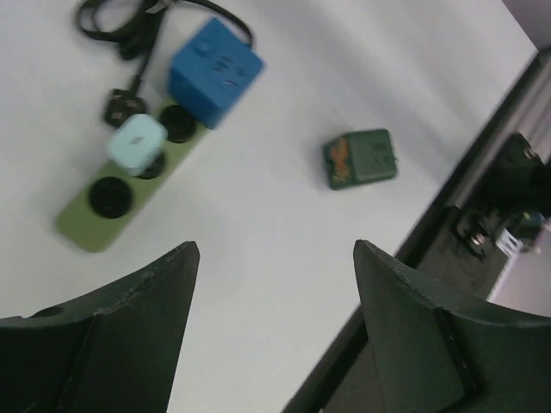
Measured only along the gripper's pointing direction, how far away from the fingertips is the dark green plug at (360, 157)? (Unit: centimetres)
Roughly 18.0cm.
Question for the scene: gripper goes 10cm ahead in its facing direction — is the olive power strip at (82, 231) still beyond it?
no
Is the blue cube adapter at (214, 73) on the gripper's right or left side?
Confirmed: left.
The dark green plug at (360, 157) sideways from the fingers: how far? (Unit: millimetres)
Probably 87mm right.
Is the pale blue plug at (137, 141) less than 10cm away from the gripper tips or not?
no
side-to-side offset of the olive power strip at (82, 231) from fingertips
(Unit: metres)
It comes to 0.164m left.
